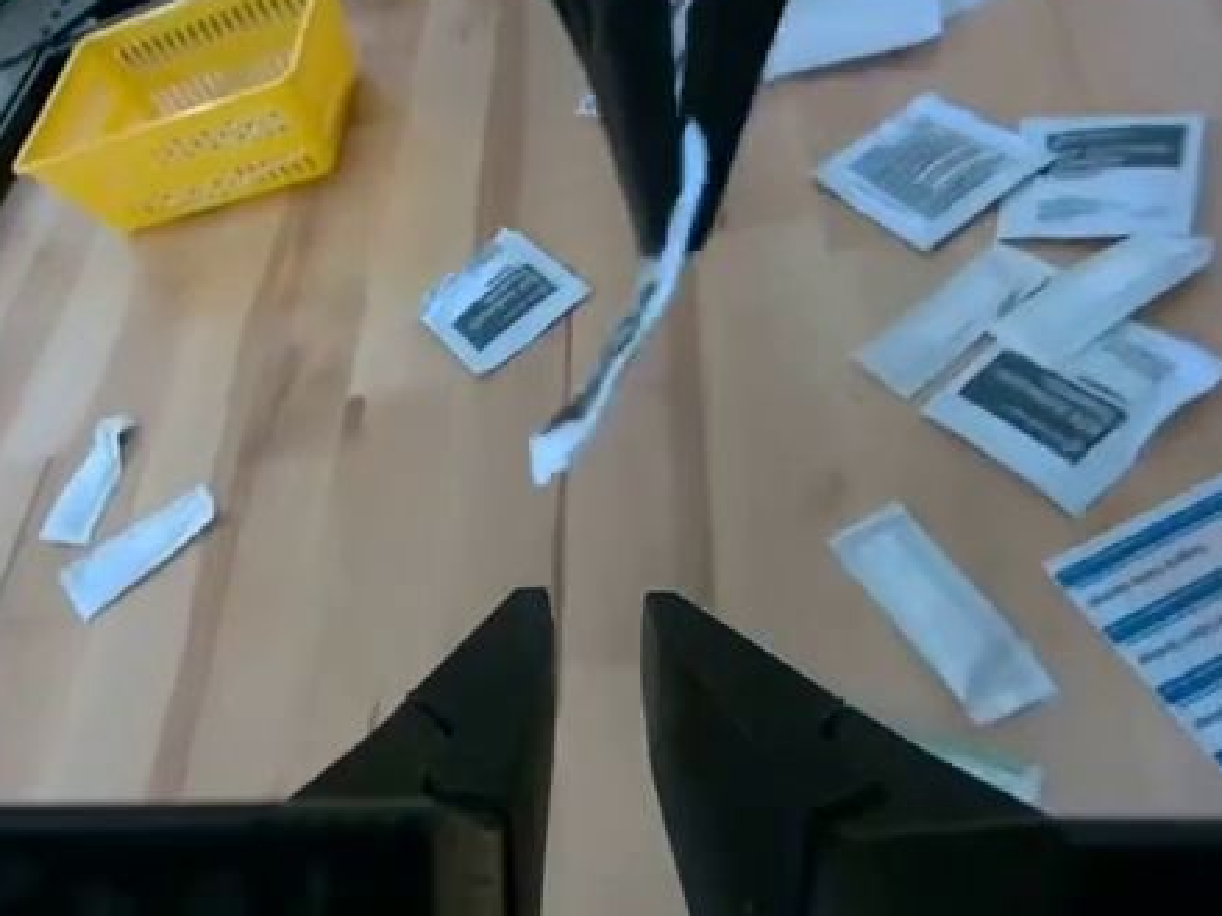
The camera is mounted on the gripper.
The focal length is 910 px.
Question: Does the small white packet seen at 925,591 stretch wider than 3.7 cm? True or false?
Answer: False.

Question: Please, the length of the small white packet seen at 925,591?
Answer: 5.8 cm.

